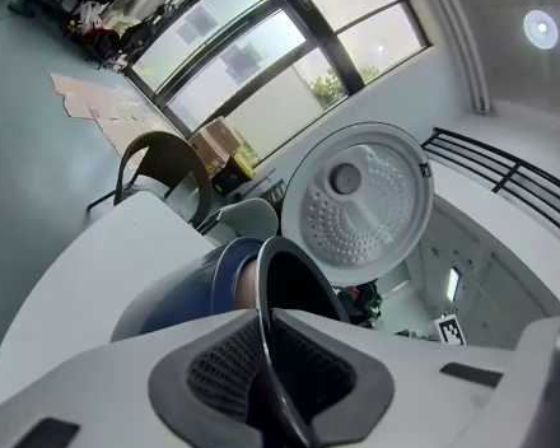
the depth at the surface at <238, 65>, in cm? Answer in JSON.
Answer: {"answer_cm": 260.6}
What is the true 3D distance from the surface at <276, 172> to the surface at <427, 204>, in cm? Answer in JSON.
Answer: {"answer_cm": 293.2}
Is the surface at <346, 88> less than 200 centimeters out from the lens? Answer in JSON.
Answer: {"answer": false}
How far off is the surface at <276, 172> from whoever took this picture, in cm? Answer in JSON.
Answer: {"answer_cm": 310.7}
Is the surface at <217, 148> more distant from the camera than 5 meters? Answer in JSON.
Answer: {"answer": false}
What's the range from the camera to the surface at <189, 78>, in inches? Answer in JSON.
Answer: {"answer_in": 101.0}
